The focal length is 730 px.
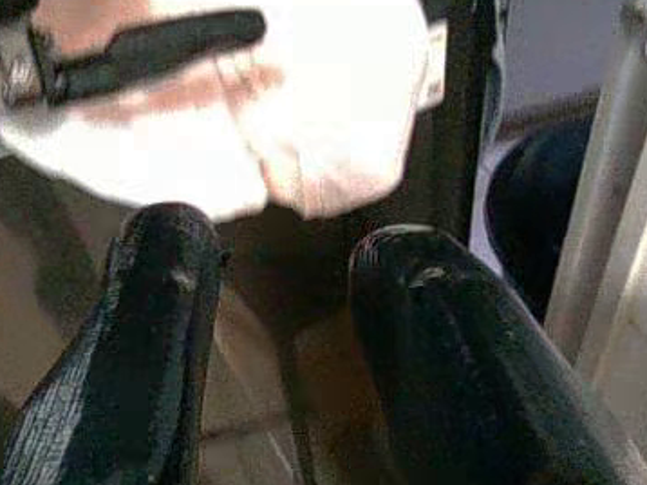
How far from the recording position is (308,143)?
1.070 feet

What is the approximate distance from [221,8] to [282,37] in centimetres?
3.1

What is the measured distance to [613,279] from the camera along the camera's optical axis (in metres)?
0.416

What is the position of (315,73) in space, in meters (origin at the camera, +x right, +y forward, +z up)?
(-0.004, 0.319, 0.075)

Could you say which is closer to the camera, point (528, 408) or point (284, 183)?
point (528, 408)

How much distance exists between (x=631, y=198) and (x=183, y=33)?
0.241m

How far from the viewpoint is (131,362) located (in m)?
0.065

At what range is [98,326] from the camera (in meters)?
0.070

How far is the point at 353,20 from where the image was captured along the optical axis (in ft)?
1.041

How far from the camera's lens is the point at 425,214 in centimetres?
45.5

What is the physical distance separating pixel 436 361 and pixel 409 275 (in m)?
0.013

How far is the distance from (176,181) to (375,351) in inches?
9.25

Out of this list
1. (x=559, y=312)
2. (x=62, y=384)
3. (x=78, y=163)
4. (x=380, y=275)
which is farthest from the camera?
(x=559, y=312)

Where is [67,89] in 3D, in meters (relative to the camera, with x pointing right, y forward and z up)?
(-0.091, 0.249, 0.054)

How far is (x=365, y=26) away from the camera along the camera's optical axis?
0.320 m

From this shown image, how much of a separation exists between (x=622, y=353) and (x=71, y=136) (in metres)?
0.329

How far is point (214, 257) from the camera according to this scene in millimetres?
90

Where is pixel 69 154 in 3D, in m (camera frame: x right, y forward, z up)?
(-0.106, 0.292, 0.036)

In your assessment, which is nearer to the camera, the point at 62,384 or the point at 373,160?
the point at 62,384

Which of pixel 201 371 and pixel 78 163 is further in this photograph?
pixel 78 163

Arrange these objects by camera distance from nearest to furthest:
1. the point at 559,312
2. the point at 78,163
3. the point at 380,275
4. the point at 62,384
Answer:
1. the point at 62,384
2. the point at 380,275
3. the point at 78,163
4. the point at 559,312

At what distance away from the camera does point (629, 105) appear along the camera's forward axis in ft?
1.202

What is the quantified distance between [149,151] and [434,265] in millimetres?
238
